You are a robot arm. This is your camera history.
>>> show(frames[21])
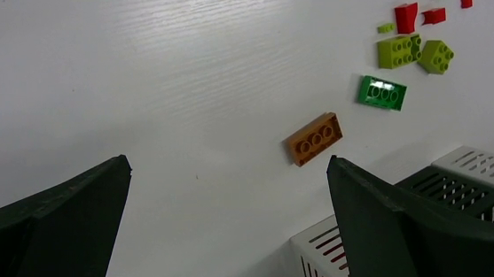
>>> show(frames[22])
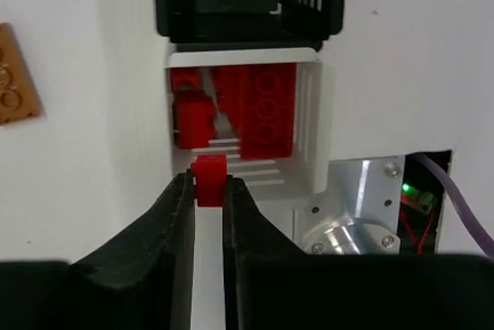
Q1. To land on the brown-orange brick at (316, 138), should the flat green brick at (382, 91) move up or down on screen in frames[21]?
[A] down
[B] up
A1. [A]

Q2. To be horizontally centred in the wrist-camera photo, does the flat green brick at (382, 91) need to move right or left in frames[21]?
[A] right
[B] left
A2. [B]

